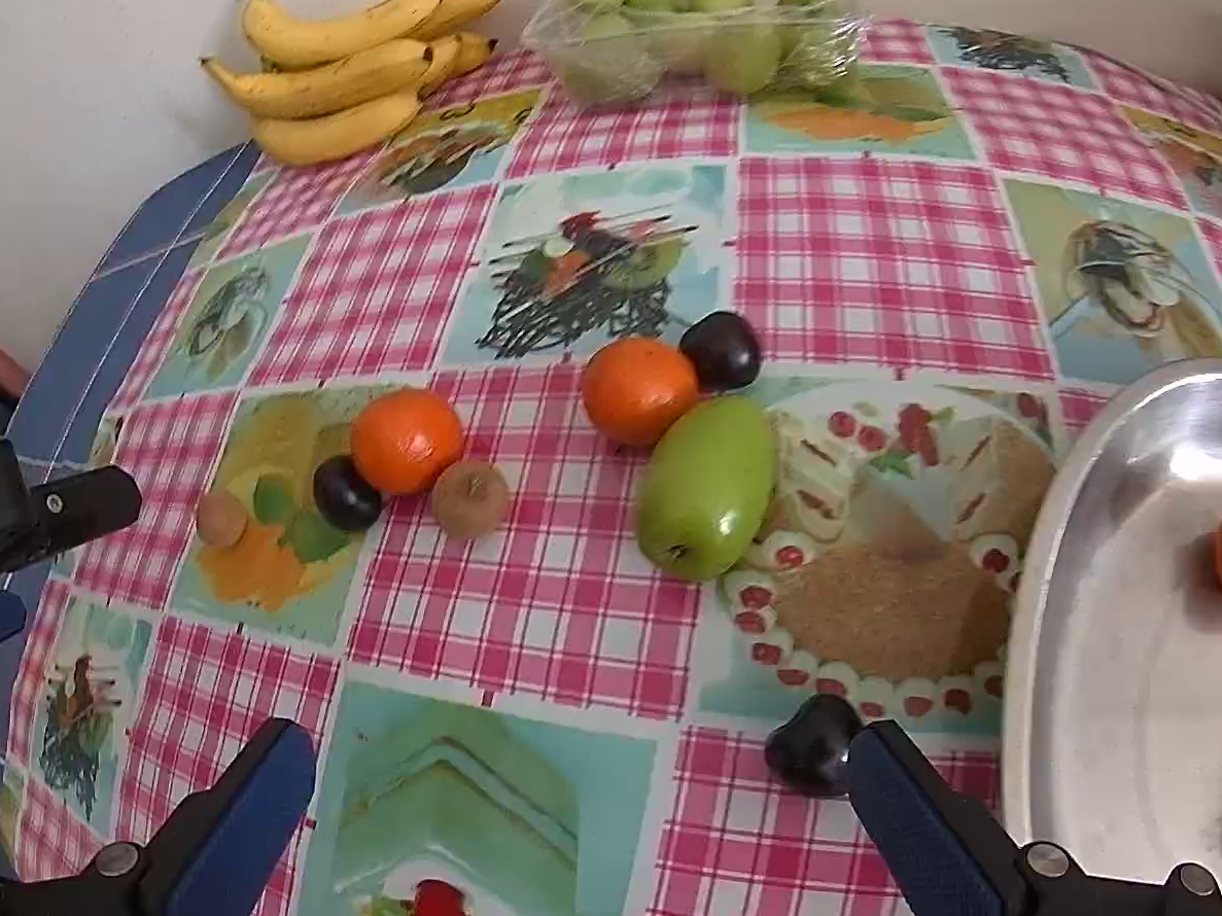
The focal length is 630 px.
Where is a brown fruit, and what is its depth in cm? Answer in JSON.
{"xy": [467, 499], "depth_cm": 19.6}
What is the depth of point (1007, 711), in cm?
11.6
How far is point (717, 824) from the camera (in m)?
0.16
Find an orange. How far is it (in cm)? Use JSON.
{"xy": [639, 383], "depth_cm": 18.3}
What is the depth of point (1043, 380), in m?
0.17
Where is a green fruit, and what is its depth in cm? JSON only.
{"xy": [708, 485], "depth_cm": 16.1}
